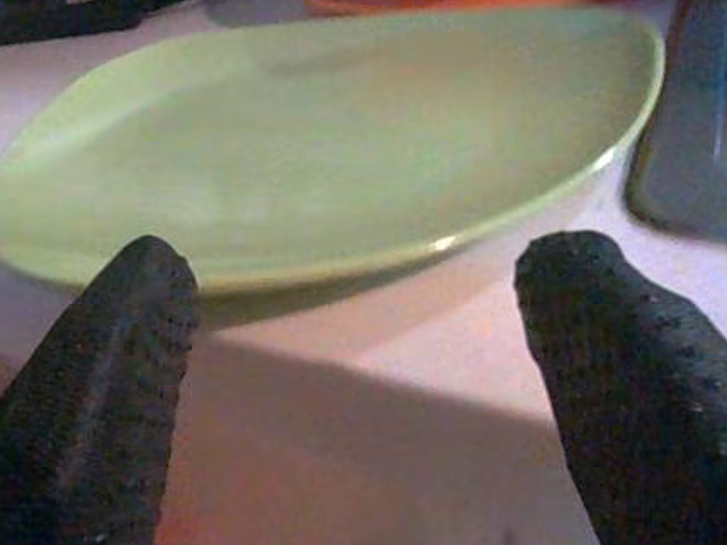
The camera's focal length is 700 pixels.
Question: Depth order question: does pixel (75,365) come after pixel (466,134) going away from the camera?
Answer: No

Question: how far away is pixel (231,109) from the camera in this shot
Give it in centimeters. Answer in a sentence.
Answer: That's 28.6 centimeters.

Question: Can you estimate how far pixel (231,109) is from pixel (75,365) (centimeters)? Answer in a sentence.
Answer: The distance is about 23.2 centimeters.

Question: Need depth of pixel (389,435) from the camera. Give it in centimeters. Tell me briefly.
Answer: Around 15.4 centimeters.

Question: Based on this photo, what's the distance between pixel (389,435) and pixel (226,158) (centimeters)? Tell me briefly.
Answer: Around 13.7 centimeters.

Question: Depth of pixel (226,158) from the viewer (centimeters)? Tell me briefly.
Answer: Estimated at 25.1 centimeters.

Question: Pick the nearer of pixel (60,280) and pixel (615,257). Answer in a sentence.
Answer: It looks like pixel (615,257) is nearer.

